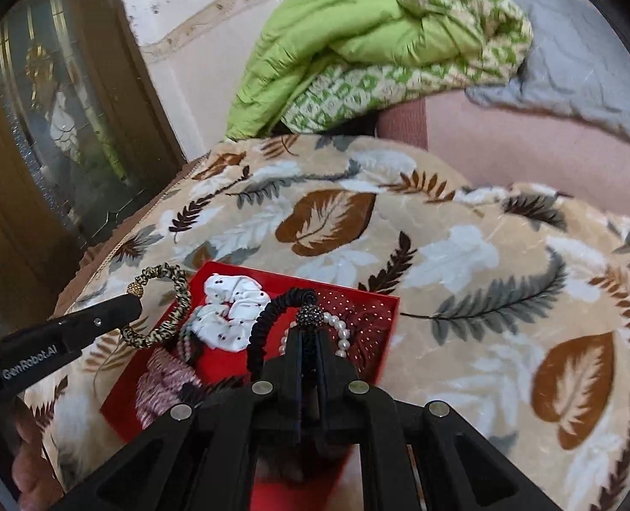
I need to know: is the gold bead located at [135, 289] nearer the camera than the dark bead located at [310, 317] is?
no
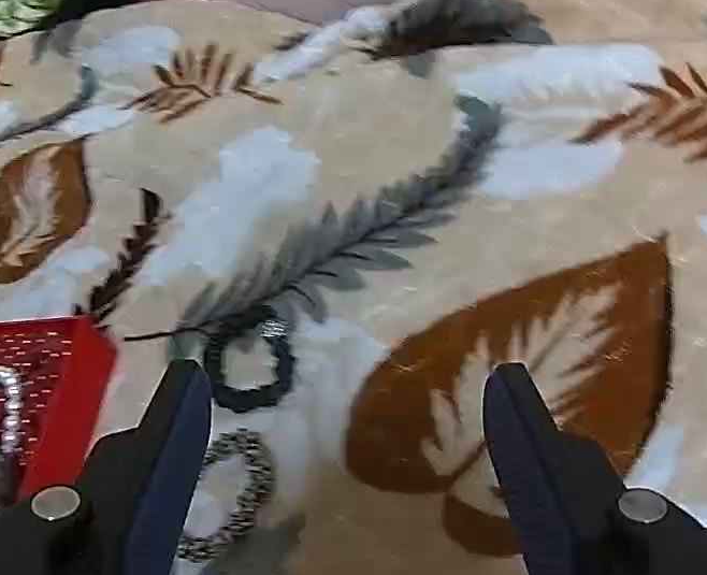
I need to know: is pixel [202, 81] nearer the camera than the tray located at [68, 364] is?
no
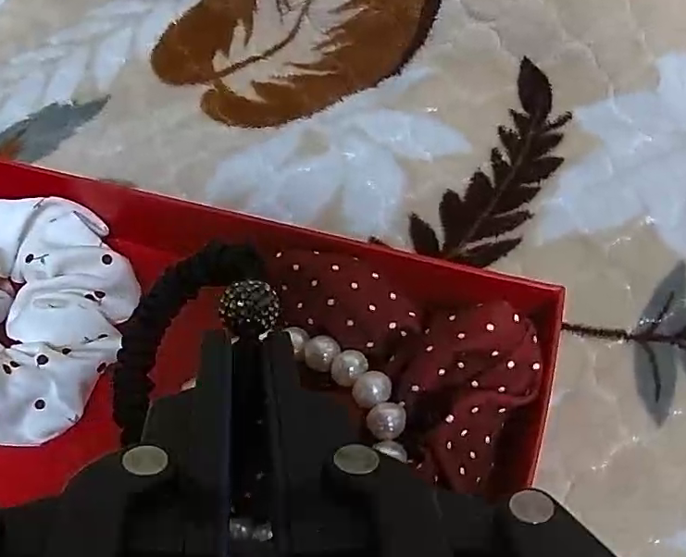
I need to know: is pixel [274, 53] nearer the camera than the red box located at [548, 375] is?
no
